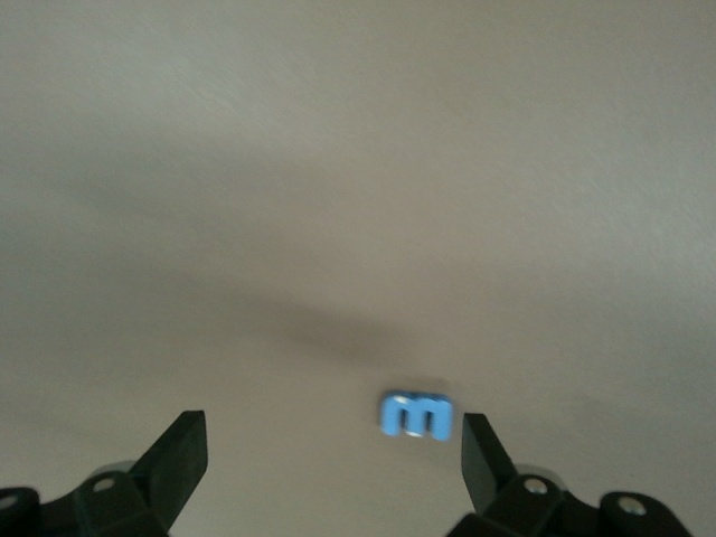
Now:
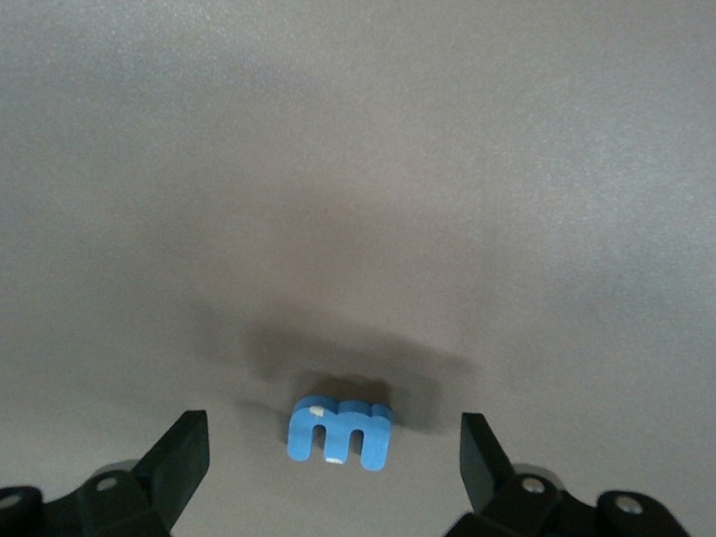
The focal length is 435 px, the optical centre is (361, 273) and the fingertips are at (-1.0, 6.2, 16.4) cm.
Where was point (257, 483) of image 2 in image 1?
[361, 454]
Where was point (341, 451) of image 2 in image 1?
[417, 428]
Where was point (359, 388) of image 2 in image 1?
[428, 383]
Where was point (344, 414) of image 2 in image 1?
[419, 401]
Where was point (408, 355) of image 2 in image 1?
[457, 360]
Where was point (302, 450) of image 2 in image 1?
[391, 427]
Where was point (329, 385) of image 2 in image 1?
[407, 382]
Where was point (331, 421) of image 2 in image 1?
[410, 406]
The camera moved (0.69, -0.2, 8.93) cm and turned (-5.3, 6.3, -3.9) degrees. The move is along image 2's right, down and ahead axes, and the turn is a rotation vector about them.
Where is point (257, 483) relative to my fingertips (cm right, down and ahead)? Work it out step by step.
Same point in image 1: (361, 454)
Lens distortion: small
Corrected for the turn = (361, 454) rotated by (5.3, -6.3, 3.9) degrees = (303, 408)
Shift in y = 408 - 483 = -75 px
Pixels from centre = 408 - 273 = 135 px
Depth = (focal length * move down - pixels from centre * move ahead) / shift = (435 * (-0.2) - 135 * 8.93) / (-75) = (-87 - 1205.55) / (-75) = -1292.55 / (-75) = 17.2 cm
Right of the camera: about -4.2 cm
Down from the camera: about 8.5 cm
Offset = (right, down, depth) - fingertips = (-4.2, 8.5, 17.2) - (-1.0, 6.2, 16.4) = (-3.2, 2.3, 0.8) cm
Would closing now pinch that exact spot? no
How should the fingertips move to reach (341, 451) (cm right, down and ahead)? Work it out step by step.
Same point in image 1: (417, 428)
Lens distortion: small
Corrected for the turn = (417, 428) rotated by (5.3, -6.3, 3.9) degrees = (359, 385)
Shift in y = 385 - 451 = -66 px
Pixels from centre = 385 - 273 = 112 px
Depth = (focal length * move down - pixels from centre * move ahead) / shift = (435 * (-0.2) - 112 * 8.93) / (-66) = (-87 - 1000.16) / (-66) = -1087.16 / (-66) = 16.5 cm
Right of the camera = (x - centre x) * depth / focal length = (341 - 361) * 16.5 / 435 = -0.8 cm
Down from the camera = (y - centre y) * depth / focal length = (451 - 273) * 16.5 / 435 = 6.8 cm
Offset = (right, down, depth) - fingertips = (-0.8, 6.8, 16.5) - (-1.0, 6.2, 16.4) = (0.2, 0.6, 0.1) cm
Would closing now pinch that exact spot? yes
